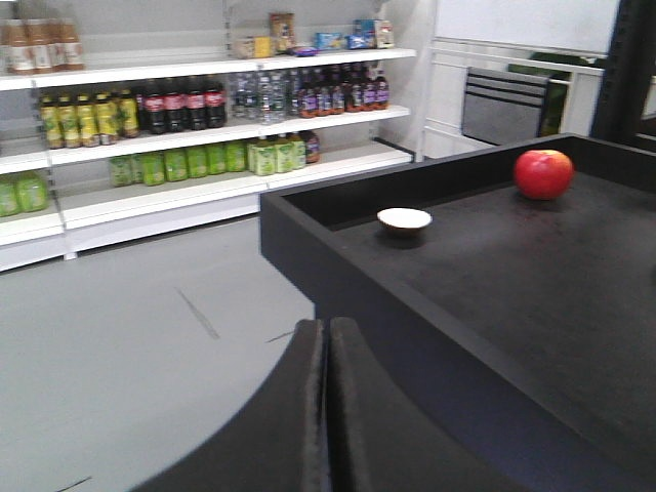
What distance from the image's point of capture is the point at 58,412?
4.613 feet

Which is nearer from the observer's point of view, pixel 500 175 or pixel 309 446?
pixel 309 446

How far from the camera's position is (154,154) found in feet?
8.170

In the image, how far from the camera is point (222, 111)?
252.4cm

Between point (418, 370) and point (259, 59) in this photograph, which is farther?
point (259, 59)

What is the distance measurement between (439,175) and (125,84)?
6.553ft

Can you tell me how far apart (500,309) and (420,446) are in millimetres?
571

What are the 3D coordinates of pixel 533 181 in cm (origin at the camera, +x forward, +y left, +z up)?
(88.6, -36.2, 8.4)

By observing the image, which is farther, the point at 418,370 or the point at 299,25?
the point at 299,25

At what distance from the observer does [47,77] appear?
6.751ft

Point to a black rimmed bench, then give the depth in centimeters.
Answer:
(533, 288), 64.6 centimeters

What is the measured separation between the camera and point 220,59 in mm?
2633

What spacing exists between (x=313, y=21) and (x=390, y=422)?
10.075 ft

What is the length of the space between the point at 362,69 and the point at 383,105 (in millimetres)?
238

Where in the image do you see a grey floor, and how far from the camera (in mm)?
(155, 350), 1649 mm

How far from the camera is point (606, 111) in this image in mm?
1039

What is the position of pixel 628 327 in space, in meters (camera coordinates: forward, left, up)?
(0.571, -0.339, -0.109)

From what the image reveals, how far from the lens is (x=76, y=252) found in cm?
223.5

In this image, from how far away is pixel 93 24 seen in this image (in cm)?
233.8
